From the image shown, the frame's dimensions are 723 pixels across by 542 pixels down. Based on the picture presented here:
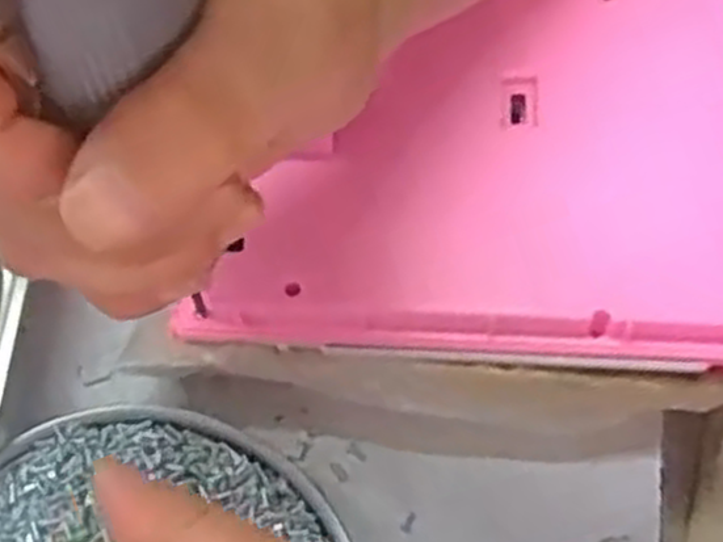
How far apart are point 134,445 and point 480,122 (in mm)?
138

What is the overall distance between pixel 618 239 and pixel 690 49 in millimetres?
64

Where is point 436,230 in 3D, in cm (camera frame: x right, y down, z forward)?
(2.0, -1.1, 29.8)

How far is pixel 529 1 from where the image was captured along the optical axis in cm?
31.8

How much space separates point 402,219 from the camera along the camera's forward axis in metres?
0.300

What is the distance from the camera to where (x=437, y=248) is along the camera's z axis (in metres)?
0.297

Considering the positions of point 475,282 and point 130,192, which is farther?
point 475,282

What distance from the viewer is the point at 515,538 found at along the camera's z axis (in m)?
0.326

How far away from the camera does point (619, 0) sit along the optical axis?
32.1 cm

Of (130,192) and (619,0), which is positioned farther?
(619,0)

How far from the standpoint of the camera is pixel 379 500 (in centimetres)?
32.6

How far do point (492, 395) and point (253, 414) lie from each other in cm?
7.7

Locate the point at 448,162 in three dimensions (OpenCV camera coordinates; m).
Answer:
(0.023, -0.030, 0.305)

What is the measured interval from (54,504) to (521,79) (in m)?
0.184

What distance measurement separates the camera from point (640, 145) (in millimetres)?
311

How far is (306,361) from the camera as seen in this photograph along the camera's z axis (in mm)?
308

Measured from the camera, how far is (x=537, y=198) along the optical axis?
302 mm

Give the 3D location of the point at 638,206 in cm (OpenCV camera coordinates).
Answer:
(7.4, -1.7, 30.4)

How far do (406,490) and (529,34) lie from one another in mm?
140

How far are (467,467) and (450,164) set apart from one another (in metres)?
0.095
